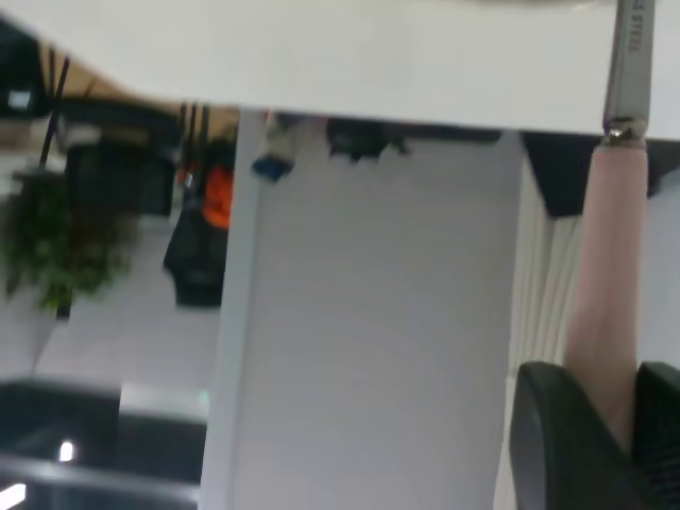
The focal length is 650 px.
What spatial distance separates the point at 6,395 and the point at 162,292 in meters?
1.130

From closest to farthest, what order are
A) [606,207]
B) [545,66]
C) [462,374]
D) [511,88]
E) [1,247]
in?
[606,207]
[545,66]
[511,88]
[462,374]
[1,247]

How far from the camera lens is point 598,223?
0.390 ft

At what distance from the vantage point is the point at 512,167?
1377 millimetres

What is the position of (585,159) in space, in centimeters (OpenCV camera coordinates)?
(38.9, -16.8, 106.9)

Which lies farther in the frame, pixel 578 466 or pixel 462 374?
pixel 462 374

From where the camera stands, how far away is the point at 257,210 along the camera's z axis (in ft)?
4.838

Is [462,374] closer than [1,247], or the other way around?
[462,374]

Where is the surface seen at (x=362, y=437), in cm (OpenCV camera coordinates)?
(3.4, 37.7, 140.6)

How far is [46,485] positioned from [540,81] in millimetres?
4055

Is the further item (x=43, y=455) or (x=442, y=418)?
(x=43, y=455)

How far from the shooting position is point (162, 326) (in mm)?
3655

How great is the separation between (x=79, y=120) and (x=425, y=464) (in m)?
1.914

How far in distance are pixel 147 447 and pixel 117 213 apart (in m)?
1.575

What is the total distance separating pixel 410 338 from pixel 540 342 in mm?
288

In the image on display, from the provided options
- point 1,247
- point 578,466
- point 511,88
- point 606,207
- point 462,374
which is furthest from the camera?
point 1,247

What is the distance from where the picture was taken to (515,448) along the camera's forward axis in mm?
131

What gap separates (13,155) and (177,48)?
294.8 cm

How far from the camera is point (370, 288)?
4.651 feet

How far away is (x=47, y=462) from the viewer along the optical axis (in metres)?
3.787

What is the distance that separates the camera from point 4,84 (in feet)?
4.643

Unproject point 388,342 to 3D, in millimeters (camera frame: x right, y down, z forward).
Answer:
(89, 173, 1406)

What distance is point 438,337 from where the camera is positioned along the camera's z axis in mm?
1386
